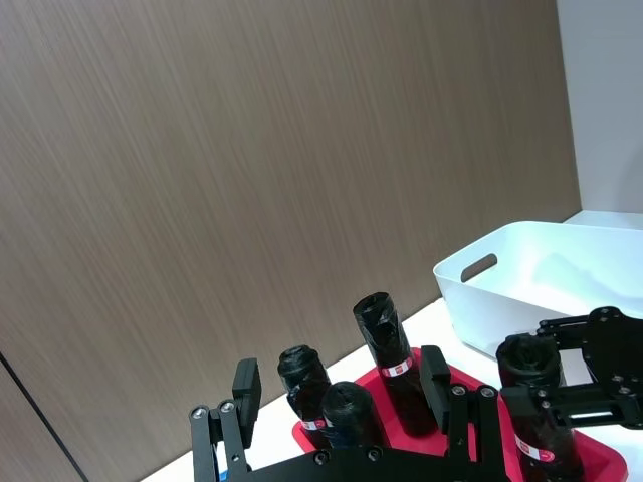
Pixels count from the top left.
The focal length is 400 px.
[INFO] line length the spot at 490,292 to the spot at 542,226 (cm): 20.2
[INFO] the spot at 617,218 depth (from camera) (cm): 77.7
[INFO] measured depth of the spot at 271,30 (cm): 51.7
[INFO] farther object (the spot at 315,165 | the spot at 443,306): spot at 443,306
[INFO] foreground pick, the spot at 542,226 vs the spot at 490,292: spot at 490,292
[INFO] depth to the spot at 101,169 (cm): 45.1
